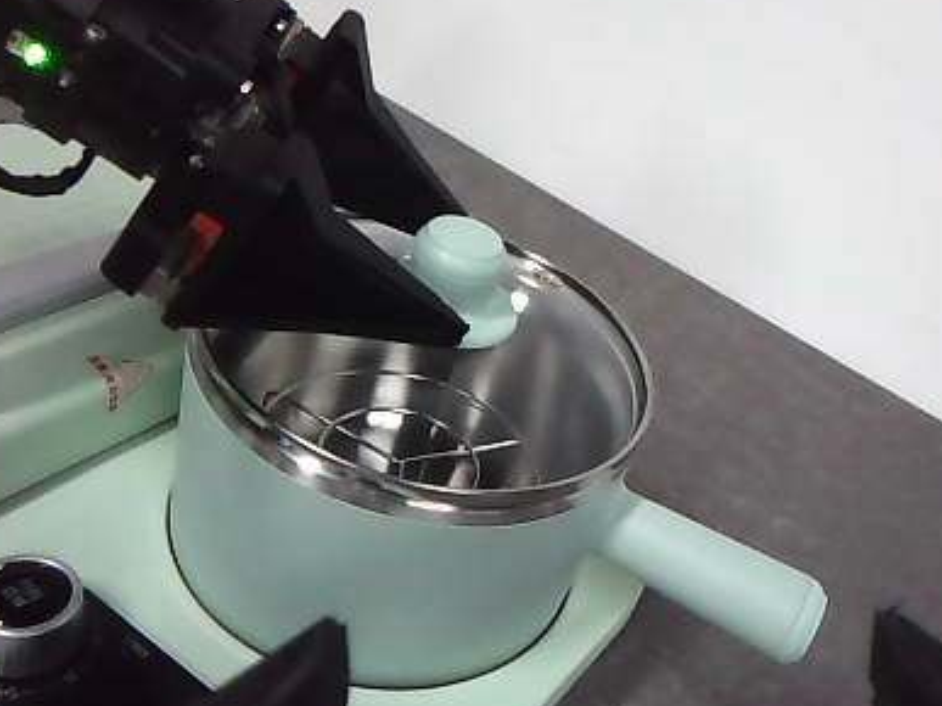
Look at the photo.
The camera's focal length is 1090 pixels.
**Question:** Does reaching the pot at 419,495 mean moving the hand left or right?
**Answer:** Left, as far as I can tell.

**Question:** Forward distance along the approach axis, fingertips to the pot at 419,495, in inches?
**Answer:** Close to 7.2 inches.

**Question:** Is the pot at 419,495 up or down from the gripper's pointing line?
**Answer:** Move the gripper down.

